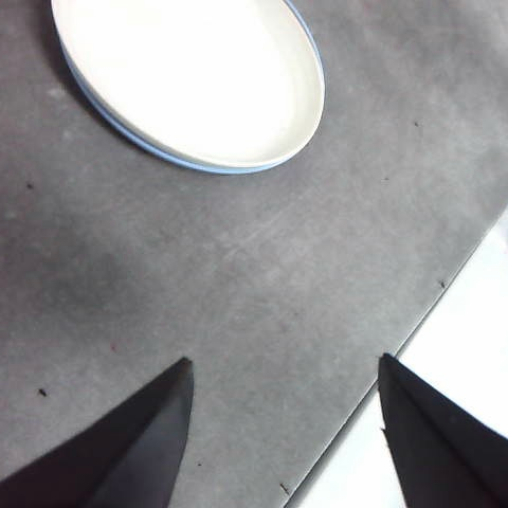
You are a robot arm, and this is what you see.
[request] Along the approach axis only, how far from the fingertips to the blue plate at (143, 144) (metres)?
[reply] 0.223 m.
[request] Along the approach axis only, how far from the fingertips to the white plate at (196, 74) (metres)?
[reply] 0.289 m.
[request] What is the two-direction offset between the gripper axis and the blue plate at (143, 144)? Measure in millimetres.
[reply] Go 97 mm left and 27 mm up.
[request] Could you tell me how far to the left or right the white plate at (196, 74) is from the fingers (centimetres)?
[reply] 7.1 cm left.
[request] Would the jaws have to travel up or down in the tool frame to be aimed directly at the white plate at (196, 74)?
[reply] The gripper should go up.
